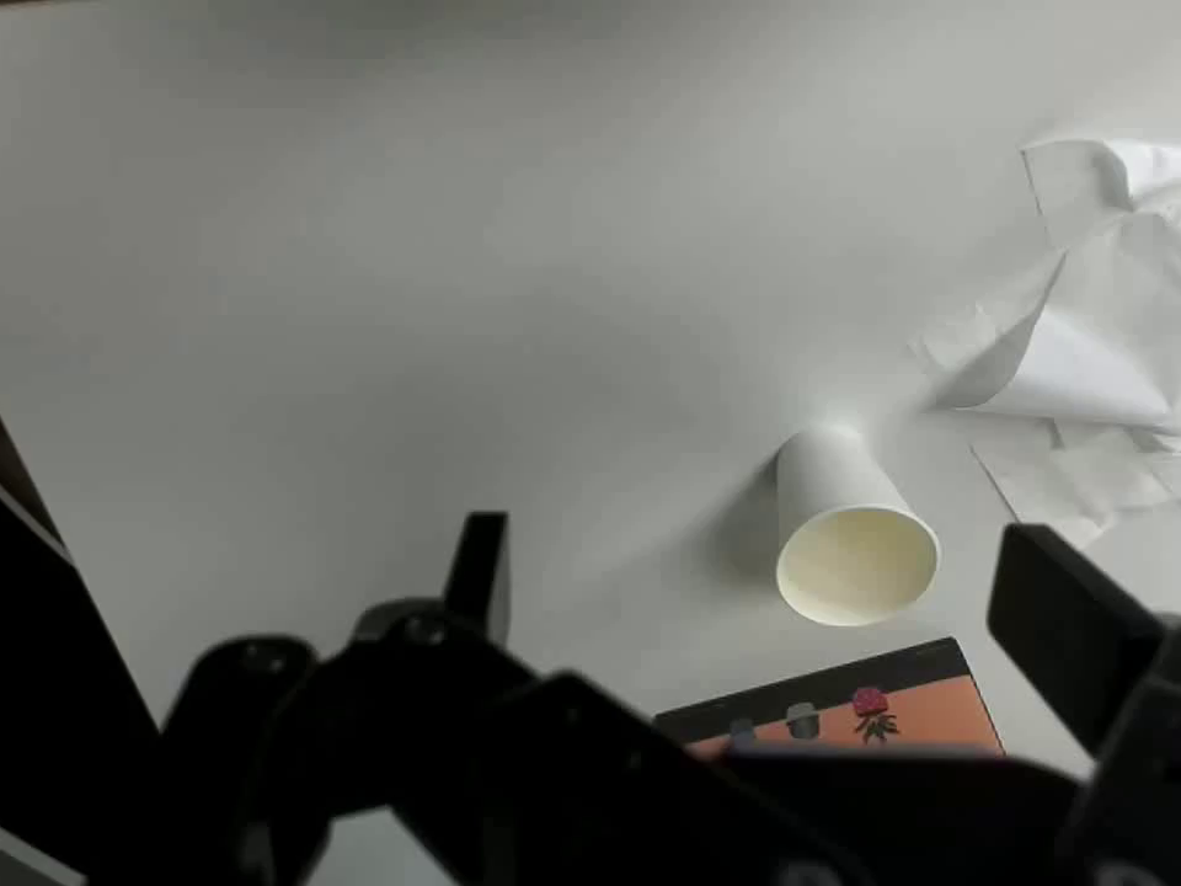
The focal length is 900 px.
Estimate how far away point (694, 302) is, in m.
0.54
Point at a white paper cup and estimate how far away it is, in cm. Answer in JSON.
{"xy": [858, 558], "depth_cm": 55.7}
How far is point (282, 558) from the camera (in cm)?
65.4
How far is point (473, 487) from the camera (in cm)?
61.5
